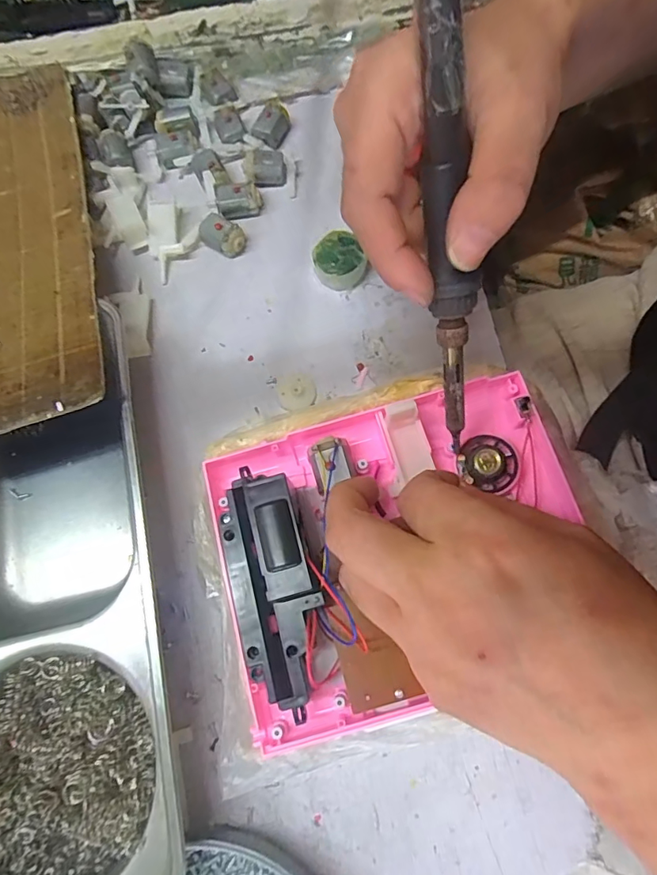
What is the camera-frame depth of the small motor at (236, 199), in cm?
32.5
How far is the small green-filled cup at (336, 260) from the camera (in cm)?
30.8
